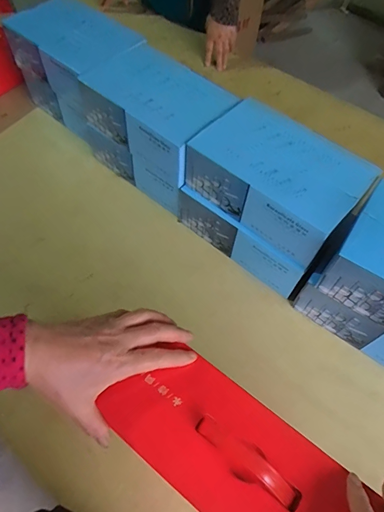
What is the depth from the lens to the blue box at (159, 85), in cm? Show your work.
Opposite edges: (97, 159), (202, 77)
Real span parallel to the image plane ≈ 29.7 cm
Apparent span = √((202 - 97)² + (159 - 77)²) = 133 px
Focal length ≈ 360 px
Distance from the camera = focal length · real span / apparent span = 360 · 29.7 / 133 = 80.4 cm
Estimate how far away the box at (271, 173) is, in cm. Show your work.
Opposite edges: (207, 126), (341, 220)
Real span parallel to the image plane ≈ 31.5 cm
Apparent span = √((341 - 207)² + (220 - 126)²) = 164 px
Distance from the camera = focal length · real span / apparent span = 360 · 31.5 / 164 = 69.1 cm
